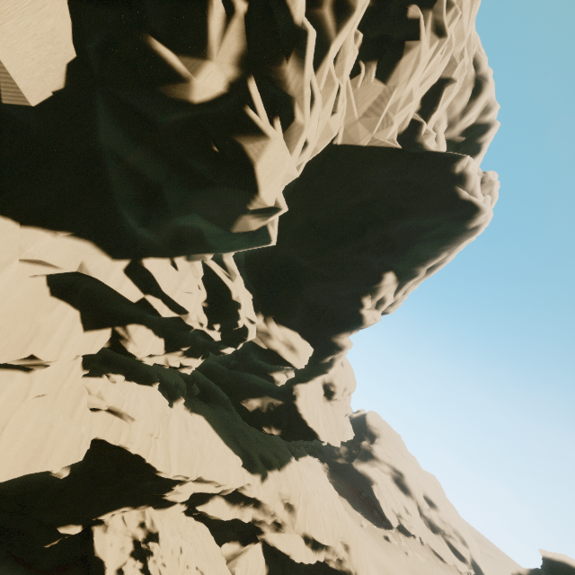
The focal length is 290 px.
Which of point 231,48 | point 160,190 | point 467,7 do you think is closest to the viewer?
point 231,48

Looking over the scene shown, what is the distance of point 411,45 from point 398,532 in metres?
80.1

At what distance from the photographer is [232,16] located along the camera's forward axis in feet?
18.9

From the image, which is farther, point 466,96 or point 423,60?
point 466,96

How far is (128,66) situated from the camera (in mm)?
5633

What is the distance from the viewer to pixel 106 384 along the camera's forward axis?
13.8m

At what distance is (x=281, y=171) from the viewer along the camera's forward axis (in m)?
7.34

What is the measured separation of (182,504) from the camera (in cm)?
1869

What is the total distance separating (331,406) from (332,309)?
46.1 ft

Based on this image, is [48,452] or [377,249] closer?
[48,452]

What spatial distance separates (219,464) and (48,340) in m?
17.5

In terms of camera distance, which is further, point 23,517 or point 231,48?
point 23,517

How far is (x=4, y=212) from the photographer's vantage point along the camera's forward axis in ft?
19.8

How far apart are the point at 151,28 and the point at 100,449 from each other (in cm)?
1587

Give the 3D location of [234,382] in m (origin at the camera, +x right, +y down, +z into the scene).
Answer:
(-5.52, 9.96, 30.22)

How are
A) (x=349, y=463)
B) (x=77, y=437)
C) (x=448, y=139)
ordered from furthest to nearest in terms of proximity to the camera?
(x=349, y=463) → (x=448, y=139) → (x=77, y=437)

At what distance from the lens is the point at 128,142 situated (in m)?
6.73

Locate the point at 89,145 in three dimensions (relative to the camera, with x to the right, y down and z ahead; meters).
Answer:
(-4.76, -3.42, 6.91)

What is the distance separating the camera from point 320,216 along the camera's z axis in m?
21.8

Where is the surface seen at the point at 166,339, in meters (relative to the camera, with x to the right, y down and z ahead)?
(-6.23, 2.66, 14.82)

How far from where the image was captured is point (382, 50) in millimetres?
14172

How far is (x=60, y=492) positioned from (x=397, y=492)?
249 ft

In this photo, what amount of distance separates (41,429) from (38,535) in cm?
1044
